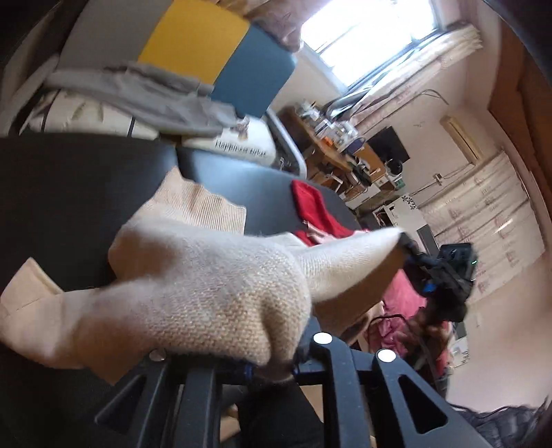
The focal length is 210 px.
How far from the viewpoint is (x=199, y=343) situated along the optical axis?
0.238 ft

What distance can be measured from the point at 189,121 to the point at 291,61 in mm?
701

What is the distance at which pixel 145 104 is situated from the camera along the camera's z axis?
1.673 feet

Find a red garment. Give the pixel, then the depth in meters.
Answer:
[311,207], 0.712 meters

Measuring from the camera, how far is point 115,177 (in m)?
0.30

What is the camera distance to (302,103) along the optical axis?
136.1 cm

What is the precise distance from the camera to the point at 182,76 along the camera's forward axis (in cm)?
58.2

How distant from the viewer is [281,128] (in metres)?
1.05

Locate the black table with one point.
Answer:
[86, 193]

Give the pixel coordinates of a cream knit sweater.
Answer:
(207, 296)

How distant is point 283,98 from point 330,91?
44.1cm

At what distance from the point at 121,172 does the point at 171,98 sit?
503 millimetres

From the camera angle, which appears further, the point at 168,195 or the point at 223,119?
the point at 223,119

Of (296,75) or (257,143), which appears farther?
(296,75)

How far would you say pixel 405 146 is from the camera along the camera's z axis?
7.315 ft

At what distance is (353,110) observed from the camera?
1.47 metres

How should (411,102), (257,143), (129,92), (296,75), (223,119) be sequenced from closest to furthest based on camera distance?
1. (129,92)
2. (223,119)
3. (257,143)
4. (296,75)
5. (411,102)

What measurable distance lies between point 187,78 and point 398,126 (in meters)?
2.37

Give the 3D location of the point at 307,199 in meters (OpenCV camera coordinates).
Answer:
(0.127, -0.139, 0.717)

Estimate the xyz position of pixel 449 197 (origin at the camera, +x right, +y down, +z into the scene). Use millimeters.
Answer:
(2603, -626, 2237)
